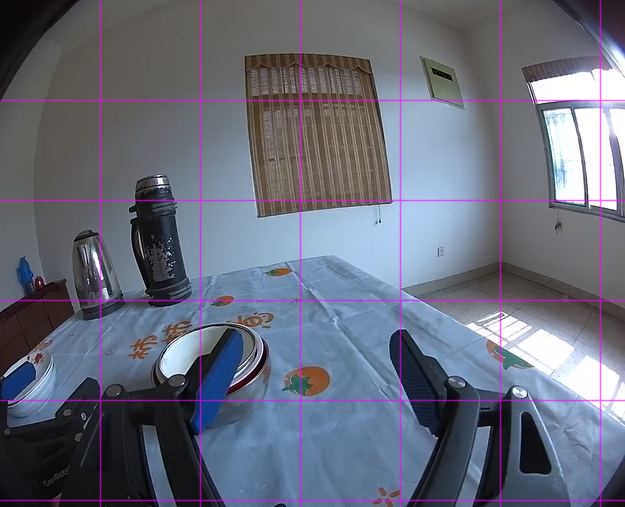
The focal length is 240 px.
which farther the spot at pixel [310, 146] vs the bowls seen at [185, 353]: spot at pixel [310, 146]
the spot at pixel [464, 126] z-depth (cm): 204.0
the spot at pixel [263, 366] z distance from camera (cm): 20.3
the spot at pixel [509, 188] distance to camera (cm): 220.4
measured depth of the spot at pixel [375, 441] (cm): 16.5
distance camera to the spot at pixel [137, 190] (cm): 45.6
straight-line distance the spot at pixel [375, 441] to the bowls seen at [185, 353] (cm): 21.7
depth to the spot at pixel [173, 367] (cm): 20.6
